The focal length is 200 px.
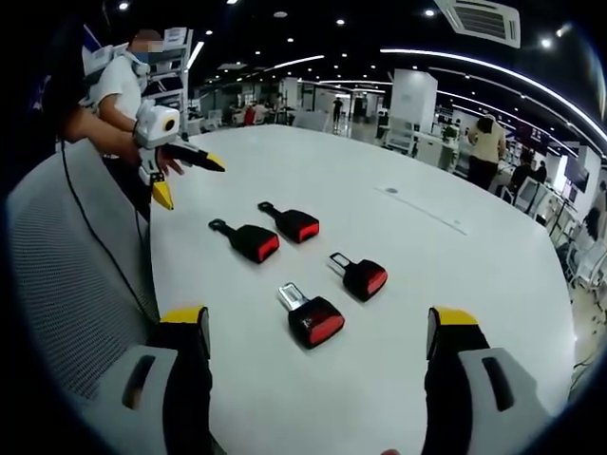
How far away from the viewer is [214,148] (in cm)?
97.7

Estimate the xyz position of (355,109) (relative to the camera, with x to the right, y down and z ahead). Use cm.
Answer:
(168.2, -387.0, 565.1)

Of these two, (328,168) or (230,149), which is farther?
(230,149)

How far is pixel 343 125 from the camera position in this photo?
211.15 inches

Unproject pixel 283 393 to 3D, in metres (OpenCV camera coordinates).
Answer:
(-0.022, 0.164, 0.148)

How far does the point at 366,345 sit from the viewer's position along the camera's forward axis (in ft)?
0.65

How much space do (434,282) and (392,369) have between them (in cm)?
17.7

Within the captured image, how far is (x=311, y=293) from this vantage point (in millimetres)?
262

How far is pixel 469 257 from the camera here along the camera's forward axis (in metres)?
0.33

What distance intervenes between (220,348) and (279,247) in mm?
196

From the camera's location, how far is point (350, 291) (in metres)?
0.26

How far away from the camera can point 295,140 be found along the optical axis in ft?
3.76

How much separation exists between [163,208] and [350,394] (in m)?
0.55

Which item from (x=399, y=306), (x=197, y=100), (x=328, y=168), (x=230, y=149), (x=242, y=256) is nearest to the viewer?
(x=399, y=306)

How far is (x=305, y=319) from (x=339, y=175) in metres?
0.55

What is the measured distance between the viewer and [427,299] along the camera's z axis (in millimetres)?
248

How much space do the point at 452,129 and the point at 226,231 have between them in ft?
13.44

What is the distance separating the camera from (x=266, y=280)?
0.911 feet

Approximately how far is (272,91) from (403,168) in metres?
7.47

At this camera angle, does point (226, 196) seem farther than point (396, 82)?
No

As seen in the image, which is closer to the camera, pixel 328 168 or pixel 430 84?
pixel 328 168

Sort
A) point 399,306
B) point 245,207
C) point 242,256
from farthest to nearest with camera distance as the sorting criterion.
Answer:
point 245,207 → point 242,256 → point 399,306

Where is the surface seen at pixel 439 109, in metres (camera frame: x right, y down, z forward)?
(4.791, -4.206, 5.041)
